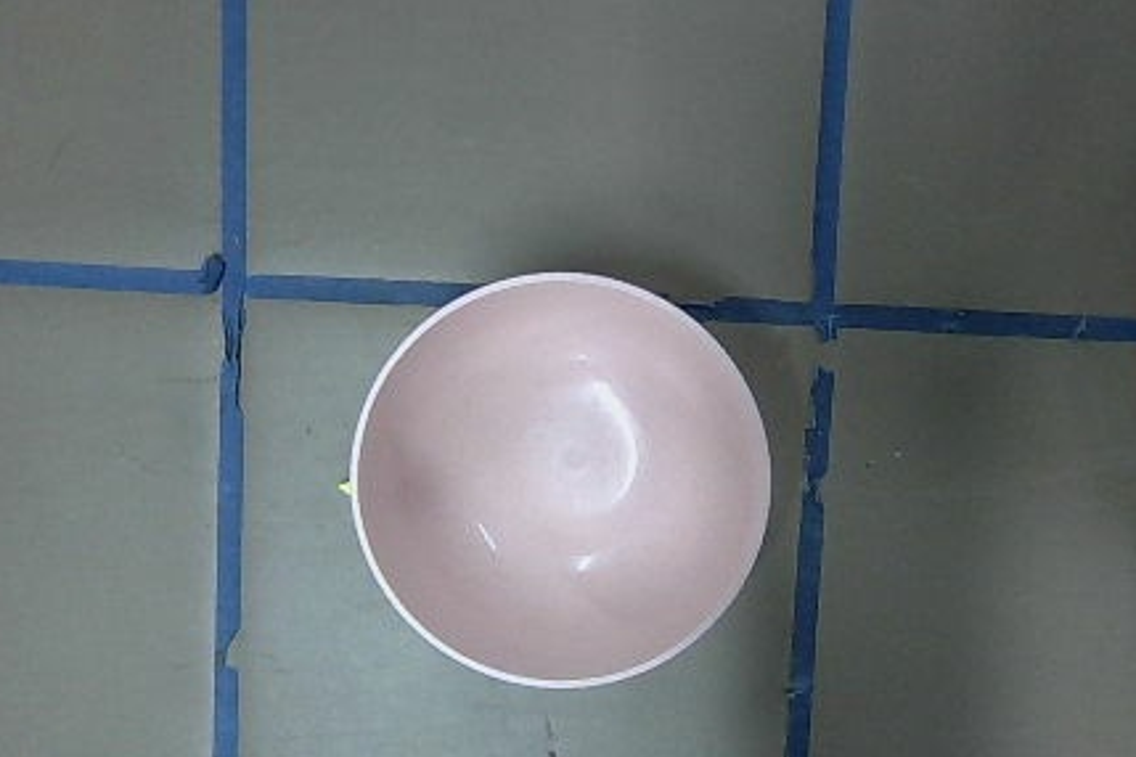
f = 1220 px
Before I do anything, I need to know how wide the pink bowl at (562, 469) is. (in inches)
5.8 in

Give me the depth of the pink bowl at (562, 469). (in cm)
49.4 cm

